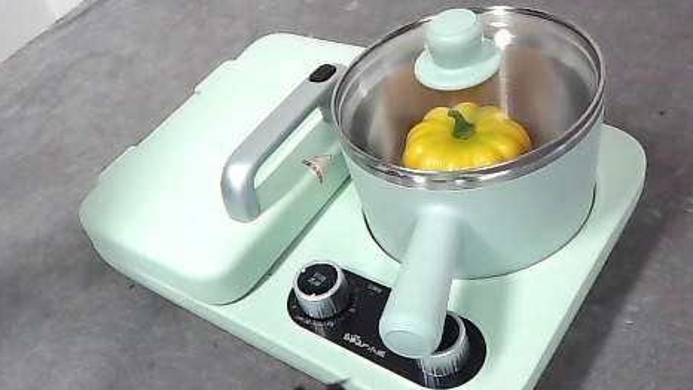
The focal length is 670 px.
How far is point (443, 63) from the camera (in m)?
0.375
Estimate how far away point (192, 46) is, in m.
0.808
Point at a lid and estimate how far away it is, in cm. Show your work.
Location: (527, 63)
Edges: (334, 111), (603, 82)
Apparent size = sqrt((603 - 334)^2 + (111 - 82)^2) = 271 px
True size ≈ 15.3 cm
Distance from the camera = focal length * true size / apparent size = 670 * 15.3 / 271 = 37.8 cm
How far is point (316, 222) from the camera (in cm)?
48.3
